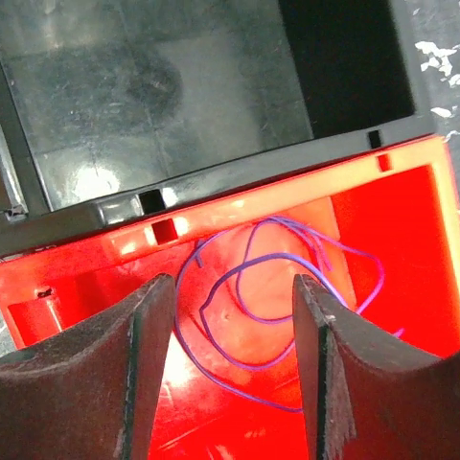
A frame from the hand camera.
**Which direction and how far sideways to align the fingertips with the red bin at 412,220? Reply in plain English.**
Taken left-right from the claw, the red bin at 412,220 is located 8.3 cm right.

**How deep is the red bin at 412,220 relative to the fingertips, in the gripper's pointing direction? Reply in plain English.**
The red bin at 412,220 lies ahead of the gripper tips, along the gripper axis, by 4.5 cm.

